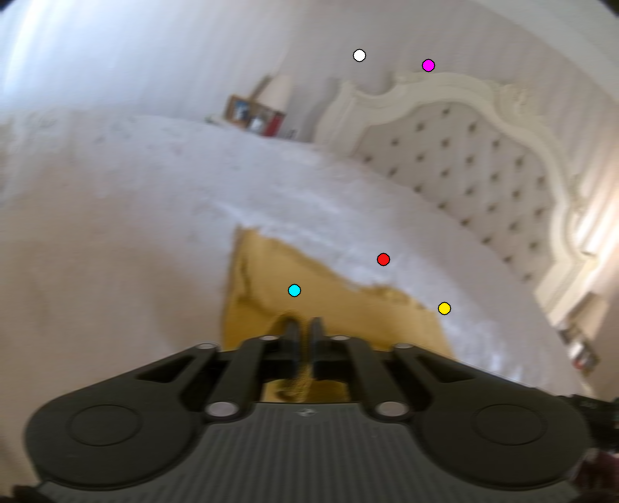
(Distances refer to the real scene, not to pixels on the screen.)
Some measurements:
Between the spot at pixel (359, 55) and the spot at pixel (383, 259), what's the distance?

I get 1413mm.

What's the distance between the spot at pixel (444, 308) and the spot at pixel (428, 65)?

1337mm or so.

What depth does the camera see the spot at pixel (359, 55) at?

Roughly 1366mm from the viewpoint.

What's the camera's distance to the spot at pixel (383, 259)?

Roughly 674mm.

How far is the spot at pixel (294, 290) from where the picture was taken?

Close to 393mm.

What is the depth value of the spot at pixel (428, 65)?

I'd say 1191mm.

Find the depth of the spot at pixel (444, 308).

The spot at pixel (444, 308) sits about 640mm away.

